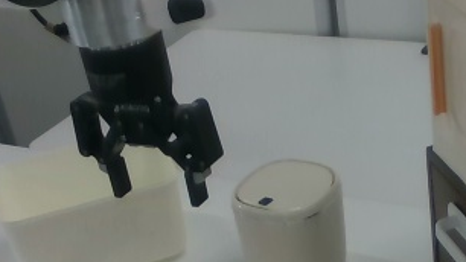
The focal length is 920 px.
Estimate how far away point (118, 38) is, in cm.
78.0
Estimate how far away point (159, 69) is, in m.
0.819
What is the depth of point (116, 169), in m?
0.908
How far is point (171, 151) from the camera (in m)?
0.845
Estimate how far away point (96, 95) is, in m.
0.824
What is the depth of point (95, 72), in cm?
80.9
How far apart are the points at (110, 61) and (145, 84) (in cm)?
3.6
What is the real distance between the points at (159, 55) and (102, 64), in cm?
5.1
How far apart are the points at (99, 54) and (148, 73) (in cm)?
4.5
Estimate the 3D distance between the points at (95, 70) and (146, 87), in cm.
4.7
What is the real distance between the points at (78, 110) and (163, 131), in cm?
9.3
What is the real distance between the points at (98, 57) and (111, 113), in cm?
7.3
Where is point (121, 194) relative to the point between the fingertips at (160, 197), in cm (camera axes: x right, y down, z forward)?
-4.1, -0.4, 1.3
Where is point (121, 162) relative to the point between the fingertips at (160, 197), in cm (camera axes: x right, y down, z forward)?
-4.0, -3.5, 0.7
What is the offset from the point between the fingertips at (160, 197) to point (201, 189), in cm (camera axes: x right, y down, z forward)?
4.5, -0.5, -3.9
